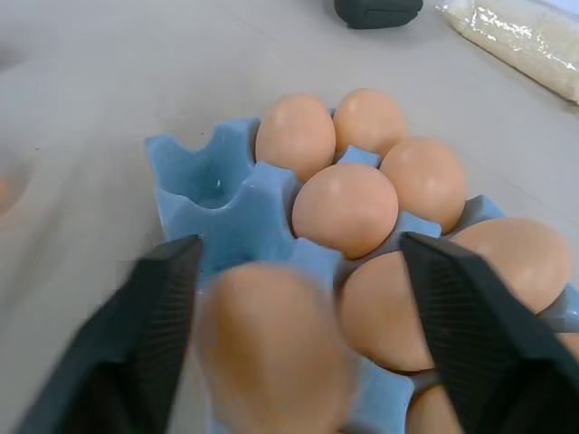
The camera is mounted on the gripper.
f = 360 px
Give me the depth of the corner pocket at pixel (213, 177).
18.3 centimetres.
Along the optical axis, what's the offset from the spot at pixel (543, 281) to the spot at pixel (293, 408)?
About -4.1 centimetres.
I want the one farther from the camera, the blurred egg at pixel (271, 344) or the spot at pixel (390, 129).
I'd go with the spot at pixel (390, 129).
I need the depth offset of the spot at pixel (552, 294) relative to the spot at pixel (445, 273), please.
It's 5.3 centimetres deeper.
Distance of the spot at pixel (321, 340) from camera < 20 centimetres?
Yes.
